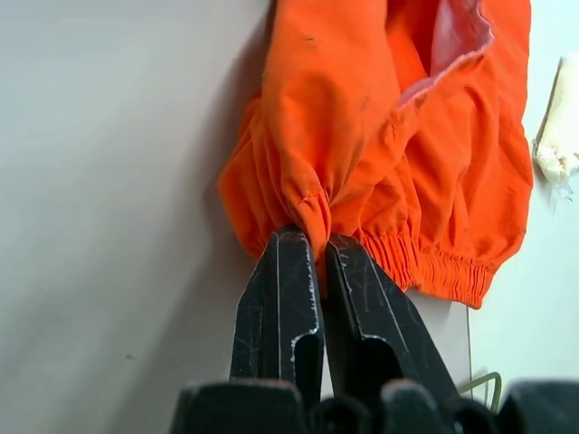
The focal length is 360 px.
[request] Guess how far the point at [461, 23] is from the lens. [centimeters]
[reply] The point at [461, 23] sits about 17.4 cm away.
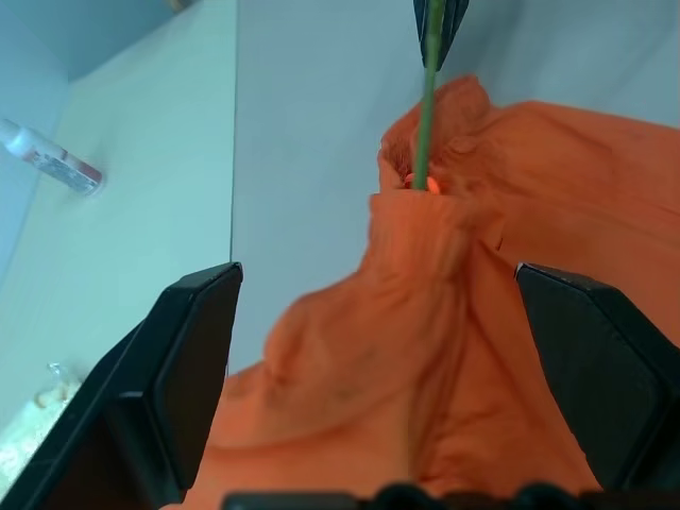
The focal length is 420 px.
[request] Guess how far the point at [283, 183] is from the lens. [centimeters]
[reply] The point at [283, 183] sits about 38.8 cm away.
